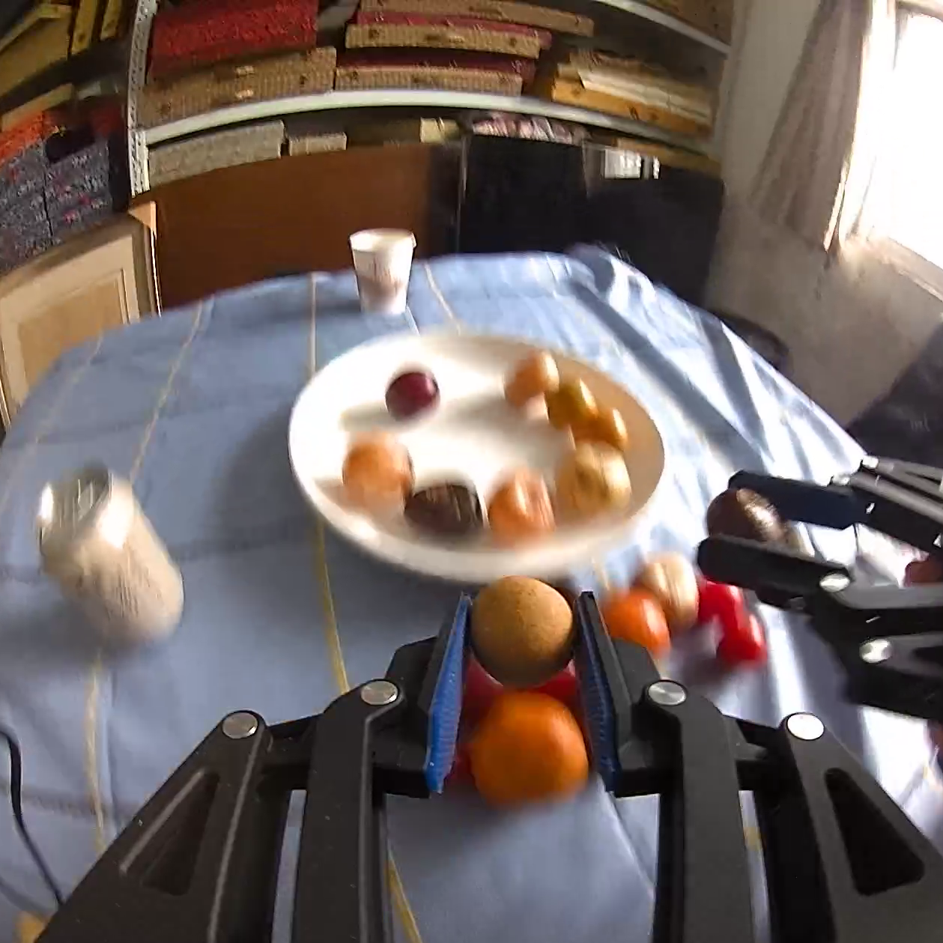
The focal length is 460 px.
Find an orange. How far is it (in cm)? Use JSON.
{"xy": [529, 745], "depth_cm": 15.8}
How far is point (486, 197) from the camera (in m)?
1.075
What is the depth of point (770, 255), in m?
1.300
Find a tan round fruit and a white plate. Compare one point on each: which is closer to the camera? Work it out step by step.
Tan round fruit: at (523, 631), depth ≈ 11.0 cm
White plate: at (332, 479), depth ≈ 26.9 cm
Comparison: 11.0 < 26.9
Closer to the camera: tan round fruit
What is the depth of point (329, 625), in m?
0.221
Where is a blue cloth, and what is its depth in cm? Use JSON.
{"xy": [190, 419], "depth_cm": 31.7}
